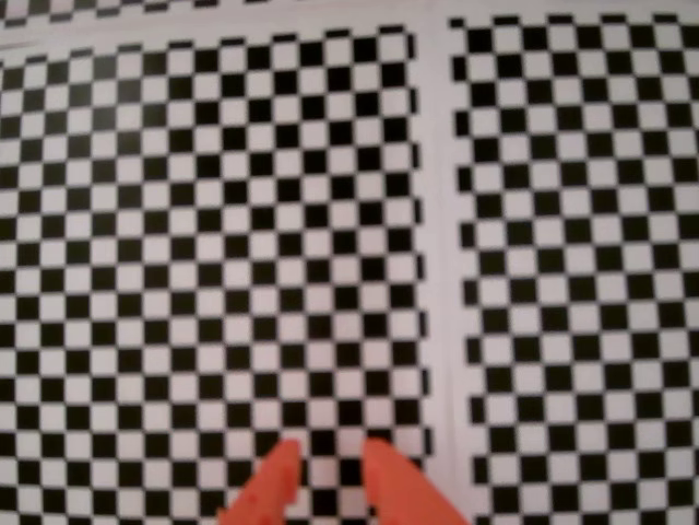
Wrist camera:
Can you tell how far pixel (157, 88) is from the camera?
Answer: around 10.2 cm
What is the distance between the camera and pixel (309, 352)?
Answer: around 9.9 cm
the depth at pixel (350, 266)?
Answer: around 9.9 cm
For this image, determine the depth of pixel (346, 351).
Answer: around 9.8 cm
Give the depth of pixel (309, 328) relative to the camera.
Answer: around 9.9 cm
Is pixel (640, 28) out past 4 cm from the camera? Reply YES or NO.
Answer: YES
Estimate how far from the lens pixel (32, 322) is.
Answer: around 10.2 cm
